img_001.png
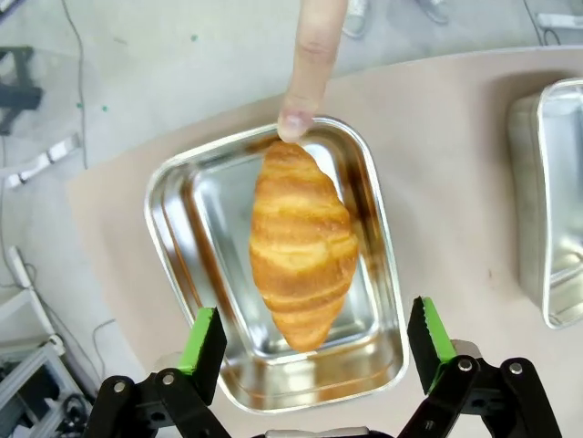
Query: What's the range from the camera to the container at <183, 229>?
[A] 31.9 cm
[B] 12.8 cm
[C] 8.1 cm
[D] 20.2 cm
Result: D
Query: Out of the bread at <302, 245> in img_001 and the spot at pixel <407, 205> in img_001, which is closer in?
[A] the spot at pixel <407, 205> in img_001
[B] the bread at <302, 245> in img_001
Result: B
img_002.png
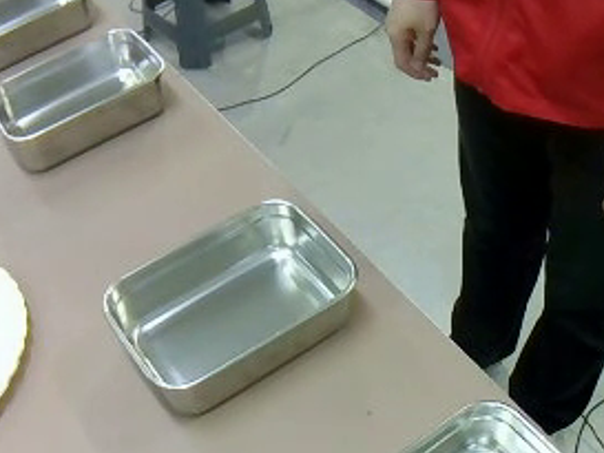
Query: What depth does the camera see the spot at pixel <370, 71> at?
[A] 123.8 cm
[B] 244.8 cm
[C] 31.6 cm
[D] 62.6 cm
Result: B
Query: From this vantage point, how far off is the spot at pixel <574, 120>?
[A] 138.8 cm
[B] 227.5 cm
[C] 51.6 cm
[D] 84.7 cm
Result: D
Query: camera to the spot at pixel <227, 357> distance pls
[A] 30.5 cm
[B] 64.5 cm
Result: B
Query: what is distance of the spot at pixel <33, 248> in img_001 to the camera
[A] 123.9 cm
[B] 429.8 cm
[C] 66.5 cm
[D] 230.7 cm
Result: A
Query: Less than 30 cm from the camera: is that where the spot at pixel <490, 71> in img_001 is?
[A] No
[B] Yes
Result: B
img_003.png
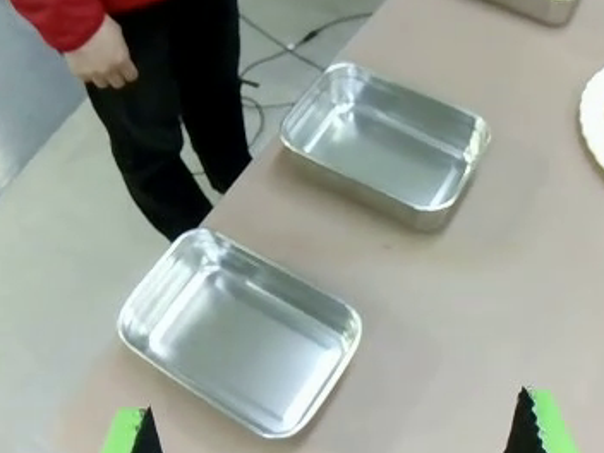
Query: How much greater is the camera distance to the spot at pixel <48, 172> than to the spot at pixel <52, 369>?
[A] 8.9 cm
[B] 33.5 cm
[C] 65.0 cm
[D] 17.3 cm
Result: B
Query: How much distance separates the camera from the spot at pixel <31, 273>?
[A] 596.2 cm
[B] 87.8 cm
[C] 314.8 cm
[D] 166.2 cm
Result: D
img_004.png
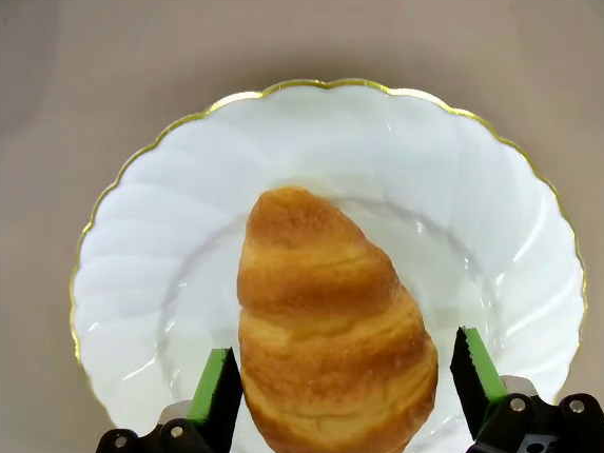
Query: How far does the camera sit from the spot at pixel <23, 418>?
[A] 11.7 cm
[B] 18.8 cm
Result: B
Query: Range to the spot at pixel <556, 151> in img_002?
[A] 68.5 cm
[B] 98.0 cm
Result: B
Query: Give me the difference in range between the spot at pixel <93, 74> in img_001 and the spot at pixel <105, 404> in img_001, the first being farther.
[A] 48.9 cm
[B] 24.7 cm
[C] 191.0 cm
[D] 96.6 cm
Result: D
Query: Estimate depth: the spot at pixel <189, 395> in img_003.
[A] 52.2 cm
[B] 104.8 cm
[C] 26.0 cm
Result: A
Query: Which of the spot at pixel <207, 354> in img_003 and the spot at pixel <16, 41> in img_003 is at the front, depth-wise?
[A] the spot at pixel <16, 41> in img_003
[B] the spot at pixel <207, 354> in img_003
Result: B
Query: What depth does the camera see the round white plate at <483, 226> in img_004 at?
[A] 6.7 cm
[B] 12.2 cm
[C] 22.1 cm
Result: B
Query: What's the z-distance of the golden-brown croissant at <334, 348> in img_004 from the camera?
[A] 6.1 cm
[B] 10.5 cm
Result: B
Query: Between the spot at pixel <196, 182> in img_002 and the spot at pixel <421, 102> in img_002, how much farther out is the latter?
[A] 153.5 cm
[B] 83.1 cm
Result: A
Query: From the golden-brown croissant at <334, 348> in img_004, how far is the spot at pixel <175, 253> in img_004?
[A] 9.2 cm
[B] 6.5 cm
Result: B
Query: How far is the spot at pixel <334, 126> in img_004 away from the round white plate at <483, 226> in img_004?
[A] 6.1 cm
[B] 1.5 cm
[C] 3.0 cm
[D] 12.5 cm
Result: A
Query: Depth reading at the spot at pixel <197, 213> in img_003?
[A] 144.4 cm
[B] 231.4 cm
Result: A
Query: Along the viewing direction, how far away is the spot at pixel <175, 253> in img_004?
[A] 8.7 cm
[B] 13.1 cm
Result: B
